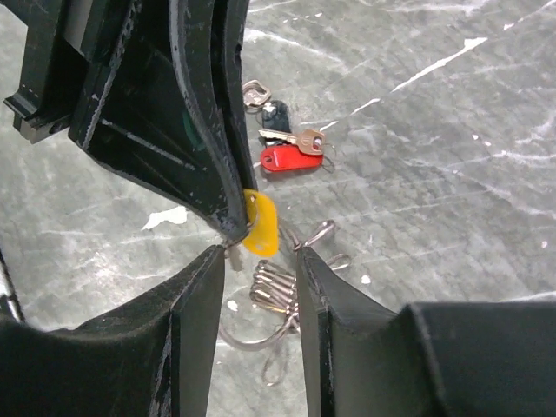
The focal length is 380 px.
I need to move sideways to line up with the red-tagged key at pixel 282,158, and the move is 11 mm to the right.
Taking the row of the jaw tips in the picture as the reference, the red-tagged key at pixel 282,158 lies above it.
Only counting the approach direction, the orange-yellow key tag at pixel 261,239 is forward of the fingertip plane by 26 mm.
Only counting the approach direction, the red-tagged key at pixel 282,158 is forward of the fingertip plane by 131 mm.
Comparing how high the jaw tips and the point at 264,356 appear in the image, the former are higher.
